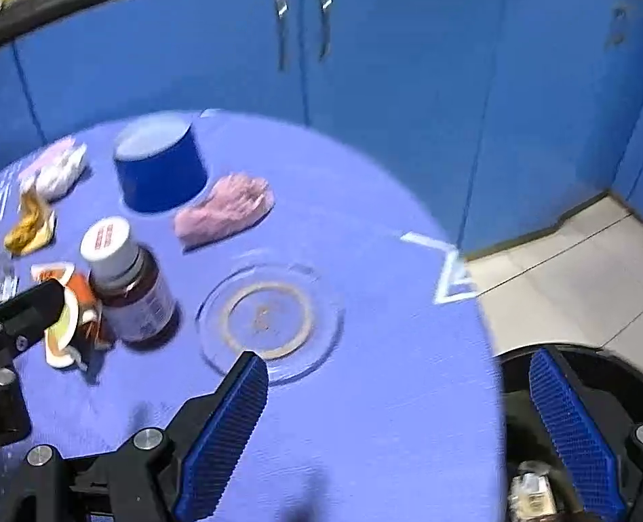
the spot at pixel (x=447, y=72) to the spot at pixel (x=335, y=180) depth separation = 0.29m
viewer distance to the spot at pixel (x=79, y=236) = 0.31m
the spot at pixel (x=79, y=236) distance from the spot at pixel (x=403, y=352) = 0.27m
the spot at pixel (x=254, y=373) distance from lens = 0.11m
the spot at pixel (x=403, y=352) camera distance = 0.22m
straight-line distance the spot at pixel (x=447, y=72) to the spot at pixel (x=335, y=180) = 0.43m
